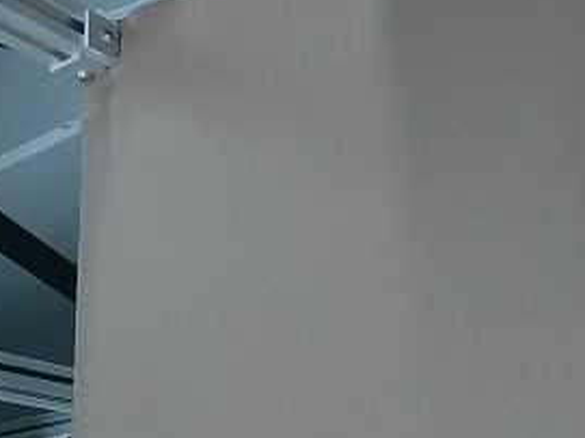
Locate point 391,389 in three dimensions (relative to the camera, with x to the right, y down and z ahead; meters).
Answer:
(0.046, 0.080, 0.471)

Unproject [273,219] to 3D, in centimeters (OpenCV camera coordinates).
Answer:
(-1.1, 0.0, 54.9)

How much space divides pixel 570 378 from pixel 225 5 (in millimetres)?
326

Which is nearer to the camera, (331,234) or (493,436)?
(493,436)

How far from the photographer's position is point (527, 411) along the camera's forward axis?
42.5 centimetres

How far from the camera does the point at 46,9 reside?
2.147ft

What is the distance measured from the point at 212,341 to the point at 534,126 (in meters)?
0.212

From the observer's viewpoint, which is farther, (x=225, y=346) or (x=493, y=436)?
(x=225, y=346)

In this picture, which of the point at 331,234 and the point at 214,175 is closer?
the point at 331,234

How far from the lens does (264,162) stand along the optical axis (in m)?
0.565

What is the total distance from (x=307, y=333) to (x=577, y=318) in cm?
14.4

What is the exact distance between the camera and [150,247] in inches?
24.00

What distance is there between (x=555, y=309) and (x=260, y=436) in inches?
6.77

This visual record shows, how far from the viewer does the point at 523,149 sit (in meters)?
0.457

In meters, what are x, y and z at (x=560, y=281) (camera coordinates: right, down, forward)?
(0.112, 0.026, 0.429)

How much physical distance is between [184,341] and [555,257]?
0.226 m

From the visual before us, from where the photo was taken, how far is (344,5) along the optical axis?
0.552 meters

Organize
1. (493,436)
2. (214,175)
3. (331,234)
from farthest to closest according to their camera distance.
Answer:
(214,175) → (331,234) → (493,436)

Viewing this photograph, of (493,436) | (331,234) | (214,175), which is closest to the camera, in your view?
(493,436)

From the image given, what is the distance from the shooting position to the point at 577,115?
445mm

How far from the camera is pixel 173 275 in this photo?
23.19 inches

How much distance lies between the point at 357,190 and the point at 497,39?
0.326 feet

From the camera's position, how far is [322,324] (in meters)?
0.508
